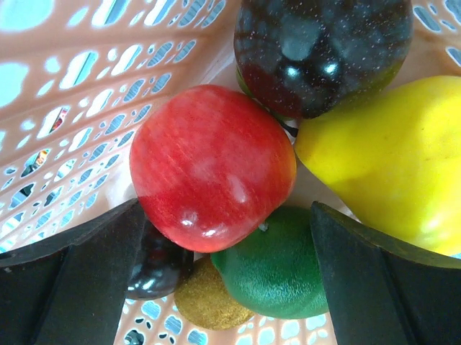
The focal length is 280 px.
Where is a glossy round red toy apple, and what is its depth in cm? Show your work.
Pixel: (213, 162)
Edge pixels: (149, 218), (269, 115)
Size in pixels = √((269 - 149)² + (218 - 115)²) = 158 px
Physical size ≈ 7.0 cm
Distance = focal length · physical size / size in pixels = 280 · 7.0 / 158 = 12.4 cm
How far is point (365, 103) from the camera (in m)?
0.118
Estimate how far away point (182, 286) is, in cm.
19.2
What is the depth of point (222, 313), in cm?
19.0
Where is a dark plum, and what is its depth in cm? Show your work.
Pixel: (311, 57)
Edge pixels: (236, 58), (404, 58)
Size in pixels = 404 - 236 = 168 px
Physical size ≈ 6.2 cm
Distance = focal length · physical size / size in pixels = 280 · 6.2 / 168 = 10.3 cm
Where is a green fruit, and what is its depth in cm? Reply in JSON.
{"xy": [269, 271], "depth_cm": 14.4}
